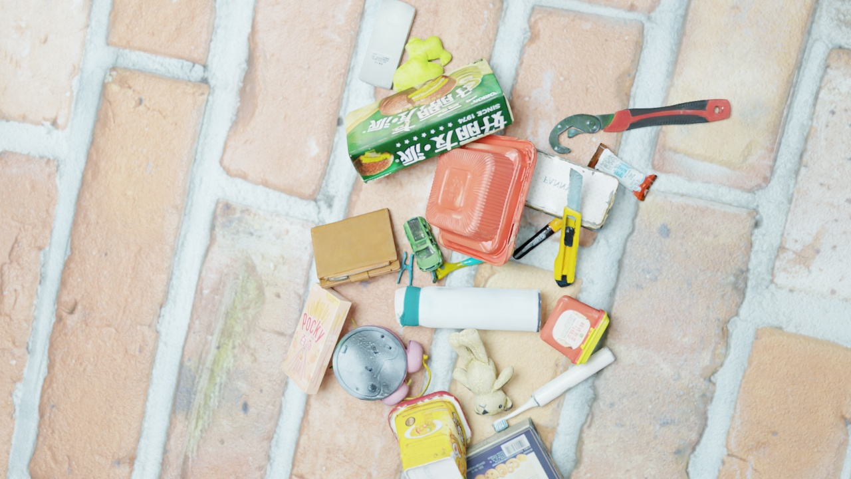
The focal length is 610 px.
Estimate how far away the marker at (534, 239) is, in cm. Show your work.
Opposite edges: (513, 258), (561, 220)
Real size across the line of sight ≈ 9.6 cm
Apparent size = √((561 - 513)² + (258 - 220)²) = 61 px
Depth = focal length × real size / apparent size = 610 × 9.6 / 61 = 96.0 cm
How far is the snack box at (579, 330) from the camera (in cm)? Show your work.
Opposite edges: (603, 310), (572, 363)
Real size across the line of sight ≈ 9.3 cm
Apparent size = √((603 - 572)² + (363 - 310)²) = 61 px
Depth = focal length × real size / apparent size = 610 × 9.3 / 61 = 93.0 cm
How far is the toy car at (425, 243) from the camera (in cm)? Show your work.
Opposite edges: (412, 217), (433, 271)
Real size across the line of sight ≈ 9.0 cm
Apparent size = √((433 - 412)² + (271 - 217)²) = 58 px
Depth = focal length × real size / apparent size = 610 × 9.0 / 58 = 94.7 cm
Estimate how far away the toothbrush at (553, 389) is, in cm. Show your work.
Opposite edges: (493, 427), (612, 352)
Real size across the line of sight ≈ 22.1 cm
Apparent size = √((612 - 493)² + (427 - 352)²) = 141 px
Depth = focal length × real size / apparent size = 610 × 22.1 / 141 = 95.6 cm
